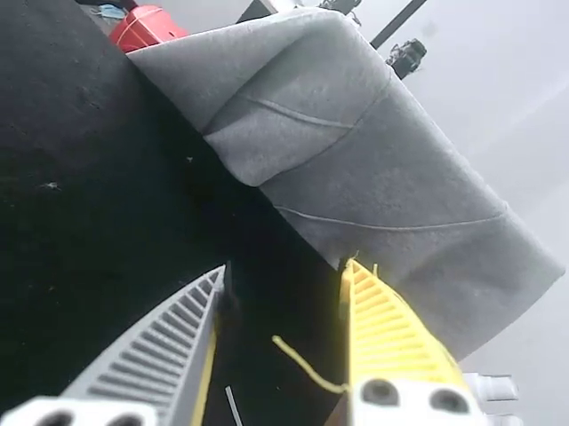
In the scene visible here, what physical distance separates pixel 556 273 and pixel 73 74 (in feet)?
1.88

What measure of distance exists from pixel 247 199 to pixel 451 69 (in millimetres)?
1602

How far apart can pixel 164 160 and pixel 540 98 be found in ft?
4.92

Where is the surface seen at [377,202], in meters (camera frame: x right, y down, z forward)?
(0.108, -0.005, 0.432)

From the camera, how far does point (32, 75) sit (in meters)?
0.35

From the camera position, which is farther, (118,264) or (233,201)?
(233,201)

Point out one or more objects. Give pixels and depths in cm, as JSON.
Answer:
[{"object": "desk", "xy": [71, 222], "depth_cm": 29.3}]

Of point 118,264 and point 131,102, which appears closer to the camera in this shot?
point 118,264

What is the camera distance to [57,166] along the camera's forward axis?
314 millimetres

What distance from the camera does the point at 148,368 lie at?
0.280ft

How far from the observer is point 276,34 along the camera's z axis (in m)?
0.36

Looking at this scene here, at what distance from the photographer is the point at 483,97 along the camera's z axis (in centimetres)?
161.6

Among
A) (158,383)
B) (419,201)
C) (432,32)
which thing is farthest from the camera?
(432,32)

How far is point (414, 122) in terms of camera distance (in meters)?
0.35

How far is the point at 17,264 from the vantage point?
0.815 feet

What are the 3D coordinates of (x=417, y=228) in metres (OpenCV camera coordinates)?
(0.152, 0.022, 0.438)

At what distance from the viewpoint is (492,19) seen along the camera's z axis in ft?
5.42

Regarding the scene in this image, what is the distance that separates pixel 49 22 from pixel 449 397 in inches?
19.32
